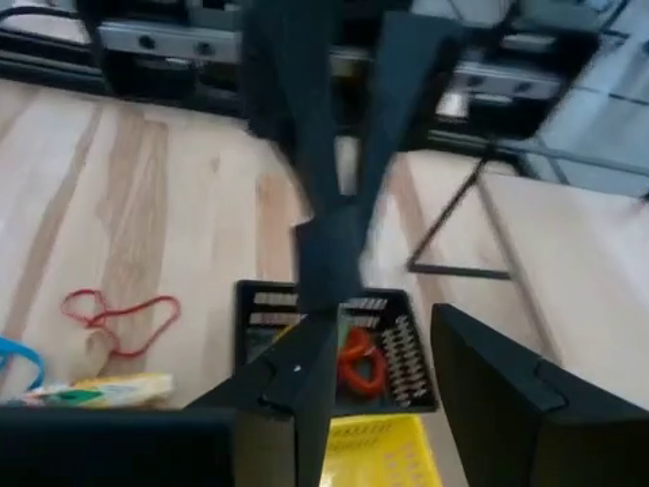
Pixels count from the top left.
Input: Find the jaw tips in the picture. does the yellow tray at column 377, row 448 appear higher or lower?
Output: In the picture, the yellow tray at column 377, row 448 appears lower than the jaw tips.
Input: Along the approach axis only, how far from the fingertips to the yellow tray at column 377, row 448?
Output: 173 millimetres more.
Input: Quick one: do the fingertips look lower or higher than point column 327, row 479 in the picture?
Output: The fingertips are higher in the picture.
